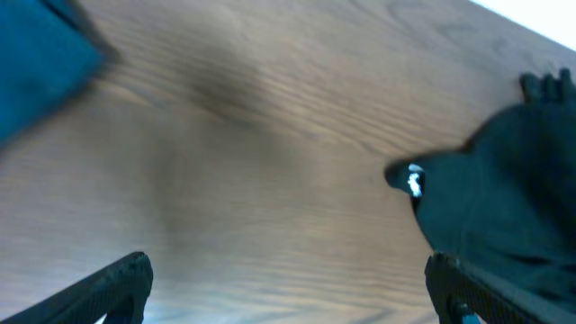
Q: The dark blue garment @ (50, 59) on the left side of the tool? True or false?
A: true
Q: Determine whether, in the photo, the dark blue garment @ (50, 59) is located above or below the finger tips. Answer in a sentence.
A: The dark blue garment @ (50, 59) appears above the finger tips in the photo.
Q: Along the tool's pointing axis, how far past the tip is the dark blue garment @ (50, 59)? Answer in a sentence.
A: The forward distance from the fingertips along the gripper's pointing direction to the dark blue garment @ (50, 59) is 14 centimeters.
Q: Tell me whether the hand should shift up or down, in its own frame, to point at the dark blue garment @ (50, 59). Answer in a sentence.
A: For pointing at the dark blue garment @ (50, 59), the required vertical shift in the end effector's frame is up.
